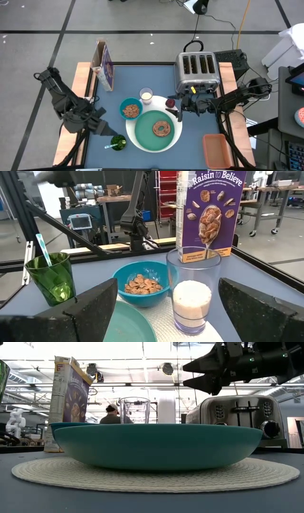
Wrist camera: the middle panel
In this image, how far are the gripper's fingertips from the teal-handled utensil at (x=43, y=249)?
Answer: I estimate 366mm.
